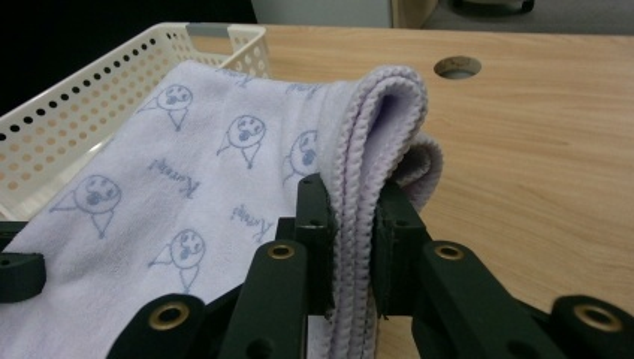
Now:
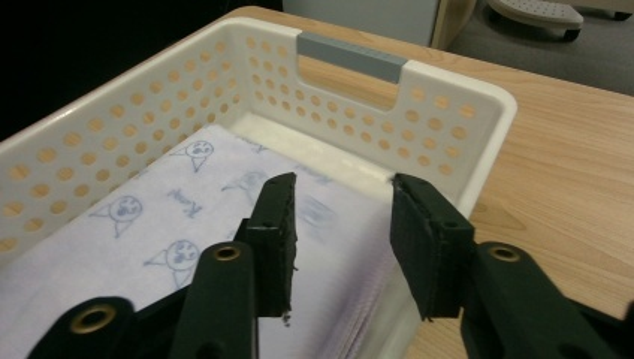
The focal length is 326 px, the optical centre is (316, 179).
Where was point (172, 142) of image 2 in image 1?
[133, 96]
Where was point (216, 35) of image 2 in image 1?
[148, 34]
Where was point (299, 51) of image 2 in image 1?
[189, 34]
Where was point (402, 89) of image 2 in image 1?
[231, 40]
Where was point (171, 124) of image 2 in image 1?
[130, 86]
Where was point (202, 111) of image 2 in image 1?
[149, 78]
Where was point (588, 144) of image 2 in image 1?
[369, 59]
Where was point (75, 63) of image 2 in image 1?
hidden
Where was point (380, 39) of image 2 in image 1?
[274, 27]
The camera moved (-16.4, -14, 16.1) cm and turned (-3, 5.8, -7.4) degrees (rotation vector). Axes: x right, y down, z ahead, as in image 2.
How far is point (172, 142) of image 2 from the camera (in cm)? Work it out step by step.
Same point in image 1: (133, 96)
Lens distortion: small
Without the rotation = (133, 96) rotated by (3, -5.8, 7.4) degrees = (98, 44)
Shift in y = 44 - 142 = -98 px
Pixels from centre = 44 - 179 = -135 px
Depth = (focal length * move down - pixels from centre * move ahead) / shift = (326 * (-14) - (-135) * 16.1) / (-98) = (-4564 - (-2173.5)) / (-98) = -2390.5 / (-98) = 24.4 cm
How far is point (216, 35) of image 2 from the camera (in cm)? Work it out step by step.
Same point in image 1: (148, 34)
Lens distortion: small
Without the rotation = (148, 34) rotated by (3, -5.8, 7.4) degrees = (122, -21)
Shift in x = 122 - 216 = -94 px
Pixels from centre = 122 - 316 = -194 px
Depth = (focal length * move right - pixels from centre * move ahead) / shift = (326 * (-16.4) - (-194) * 16.1) / (-94) = (-5346.4 - (-3123.4)) / (-94) = -2223 / (-94) = 23.6 cm
